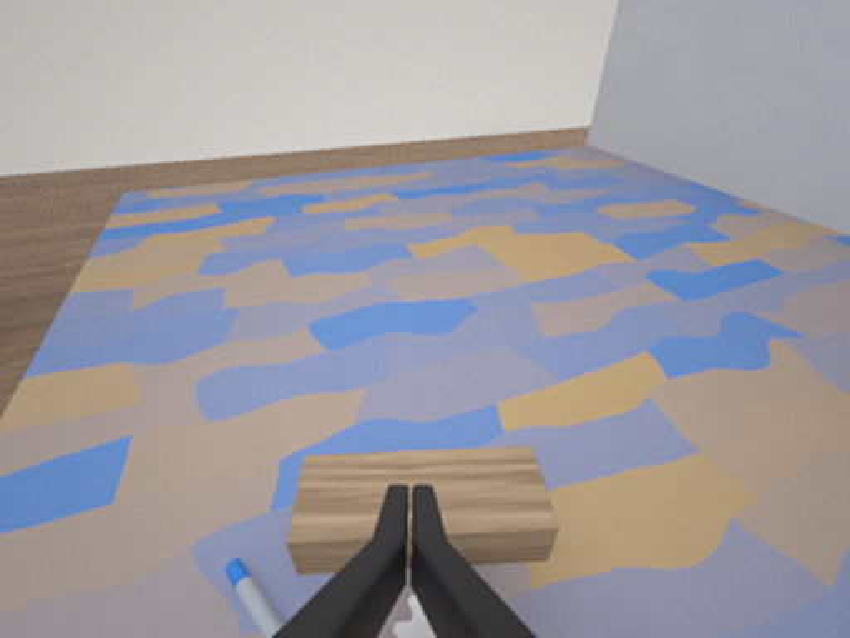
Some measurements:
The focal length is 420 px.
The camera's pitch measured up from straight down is 54°.
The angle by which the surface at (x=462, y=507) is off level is 0°.
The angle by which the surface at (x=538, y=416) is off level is 0°.
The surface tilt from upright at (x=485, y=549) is 0°.
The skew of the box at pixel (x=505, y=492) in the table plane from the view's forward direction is 86°.
